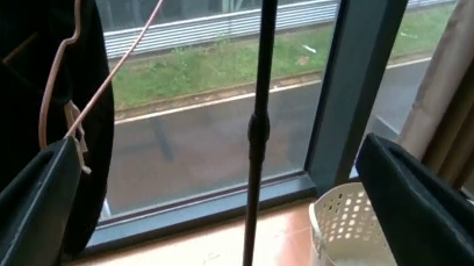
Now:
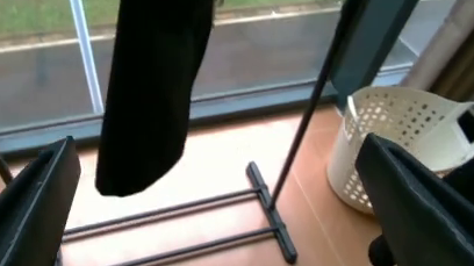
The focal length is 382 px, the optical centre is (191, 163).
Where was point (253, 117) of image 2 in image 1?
[224, 221]
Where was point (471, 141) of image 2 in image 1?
hidden
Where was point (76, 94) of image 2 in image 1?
hidden
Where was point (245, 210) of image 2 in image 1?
out of view
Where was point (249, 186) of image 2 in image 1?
out of view
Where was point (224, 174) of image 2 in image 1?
out of view
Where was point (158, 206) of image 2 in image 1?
out of view
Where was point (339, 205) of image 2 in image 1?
out of view
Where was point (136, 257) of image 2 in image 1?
out of view
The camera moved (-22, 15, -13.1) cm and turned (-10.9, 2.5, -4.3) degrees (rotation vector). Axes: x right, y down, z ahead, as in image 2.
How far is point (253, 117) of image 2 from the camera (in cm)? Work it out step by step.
Same point in image 1: (224, 221)
Lens distortion: small
Corrected for the turn = (224, 221) rotated by (10.9, -2.5, 4.3) degrees = (205, 150)
Parallax in x = 205 - 253 = -48 px
Pixels from centre = 205 - 191 = 14 px
Depth = (focal length * move right - pixels from centre * move ahead) / parallax = (382 * (-22) - 14 * (-13.1)) / (-48) = (-8404 - (-183.4)) / (-48) = -8220.6 / (-48) = 171.3 cm
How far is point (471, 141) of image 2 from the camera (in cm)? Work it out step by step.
Same point in image 1: hidden, so can't triangulate
Estimated depth ≈ 125.5 cm
